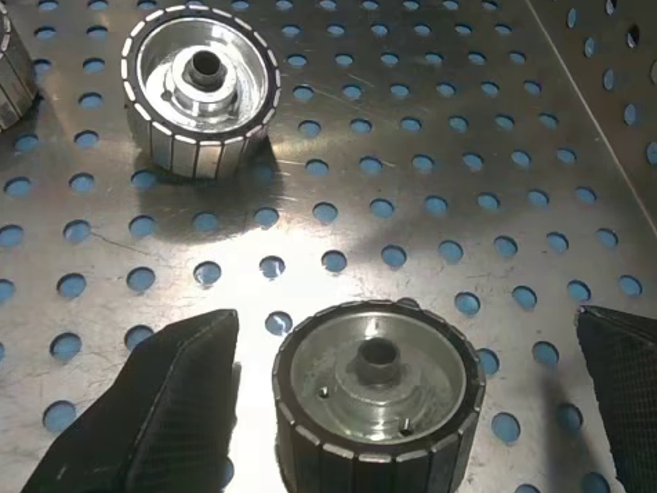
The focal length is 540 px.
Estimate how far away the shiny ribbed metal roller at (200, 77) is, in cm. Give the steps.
True size ≈ 4.0 cm
Edges: (200, 7), (200, 177)
Size in the image = 177 − 7 = 170 px
Depth = focal length × true size ÷ size in the image = 540 × 4.0 ÷ 170 = 12.7 cm
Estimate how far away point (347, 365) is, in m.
0.095
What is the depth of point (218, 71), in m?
0.123
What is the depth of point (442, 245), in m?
0.136
